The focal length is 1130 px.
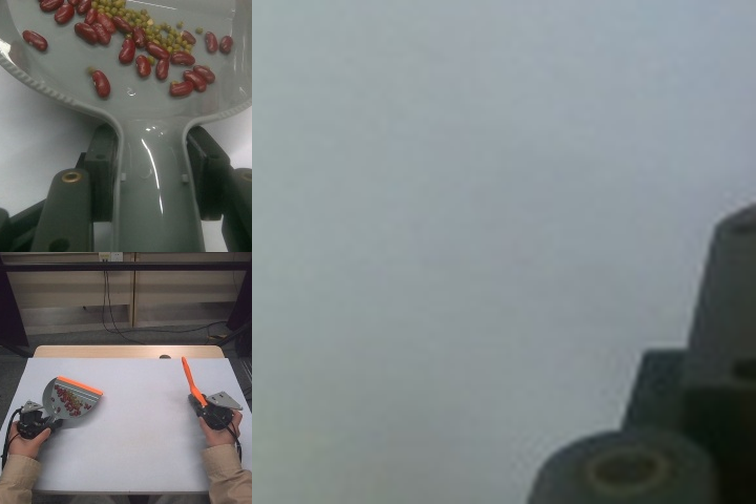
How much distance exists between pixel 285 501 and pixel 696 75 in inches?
4.74

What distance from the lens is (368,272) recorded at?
0.668 feet

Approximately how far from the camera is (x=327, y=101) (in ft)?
0.789

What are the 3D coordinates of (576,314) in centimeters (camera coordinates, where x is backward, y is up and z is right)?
(-19.2, -1.0, 1.3)

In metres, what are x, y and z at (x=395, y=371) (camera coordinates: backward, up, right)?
(-0.187, -0.019, -0.016)

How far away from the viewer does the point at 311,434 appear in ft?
0.591

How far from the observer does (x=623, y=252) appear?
202mm

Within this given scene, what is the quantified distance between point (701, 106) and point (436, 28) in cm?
6.3

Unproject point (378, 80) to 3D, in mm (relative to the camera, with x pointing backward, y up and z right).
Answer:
(-244, 35, -24)

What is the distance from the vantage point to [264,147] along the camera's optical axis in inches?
9.08

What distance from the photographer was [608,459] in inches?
2.98

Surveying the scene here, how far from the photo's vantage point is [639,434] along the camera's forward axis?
0.078 metres

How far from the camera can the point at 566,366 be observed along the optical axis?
0.606ft

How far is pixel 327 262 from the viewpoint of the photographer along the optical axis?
0.207m

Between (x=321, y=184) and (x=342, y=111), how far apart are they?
2.2 centimetres
